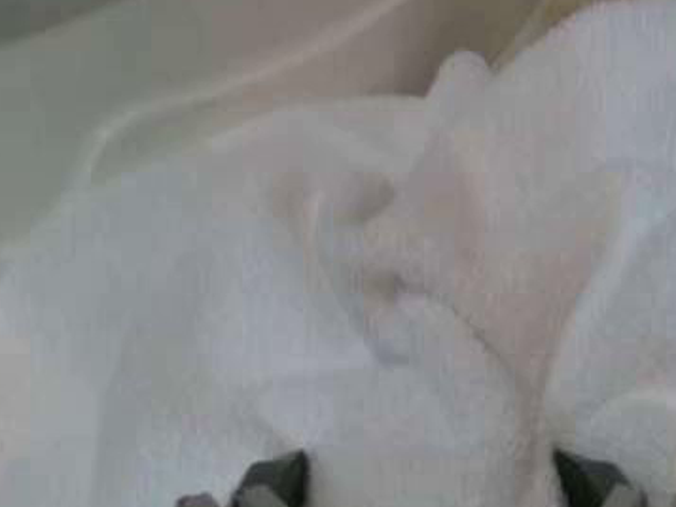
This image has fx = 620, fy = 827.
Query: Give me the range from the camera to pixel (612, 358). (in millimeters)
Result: approximately 201 millimeters
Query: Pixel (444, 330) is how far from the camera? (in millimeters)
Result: approximately 225 millimeters
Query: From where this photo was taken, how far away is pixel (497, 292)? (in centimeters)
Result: approximately 22 centimeters
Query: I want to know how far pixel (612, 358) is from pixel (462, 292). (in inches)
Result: approximately 2 inches
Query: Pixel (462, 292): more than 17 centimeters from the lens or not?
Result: yes
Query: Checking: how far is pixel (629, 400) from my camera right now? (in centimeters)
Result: approximately 19 centimeters
